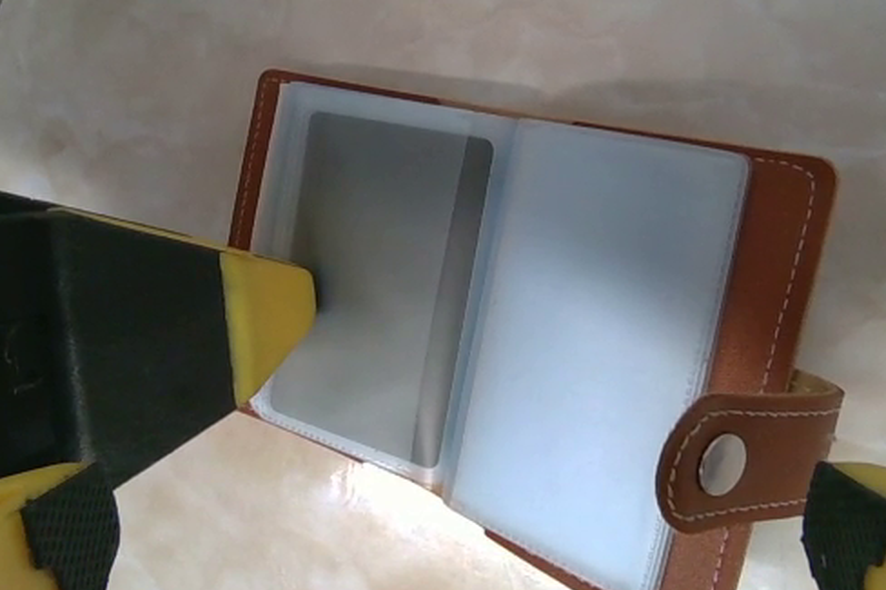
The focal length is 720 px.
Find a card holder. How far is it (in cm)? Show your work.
Position in the image: (480, 177)
Edge pixels: (499, 542), (566, 125)
Span in pixels = sqrt((566 - 499)^2 + (542 - 125)^2) = 422 px
Physical span: about 9.9 cm
Depth = focal length * physical span / span in pixels = 720 * 9.9 / 422 = 16.9 cm
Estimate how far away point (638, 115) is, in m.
0.17
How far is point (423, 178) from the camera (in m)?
0.18
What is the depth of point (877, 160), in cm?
15.4
